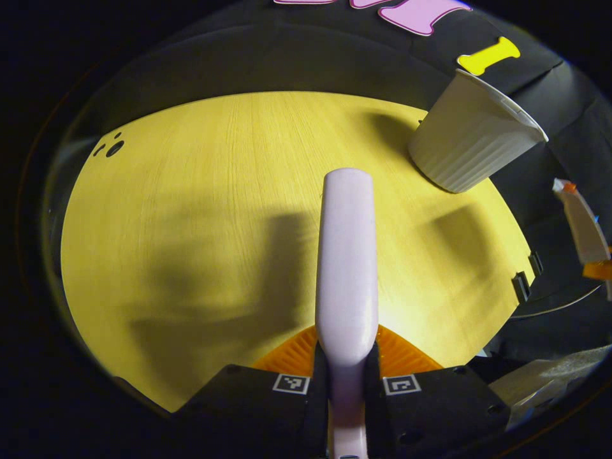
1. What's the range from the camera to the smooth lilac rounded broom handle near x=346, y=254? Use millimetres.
116 millimetres.
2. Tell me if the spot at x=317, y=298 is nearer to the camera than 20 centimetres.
Yes.
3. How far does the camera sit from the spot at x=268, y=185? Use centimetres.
Maybe 26.0 centimetres.
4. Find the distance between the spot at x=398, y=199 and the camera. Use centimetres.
I'd say 28.2 centimetres.
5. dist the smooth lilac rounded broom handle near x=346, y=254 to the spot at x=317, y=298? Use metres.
I'd say 0.033 metres.
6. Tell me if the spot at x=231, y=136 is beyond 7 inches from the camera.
Yes.
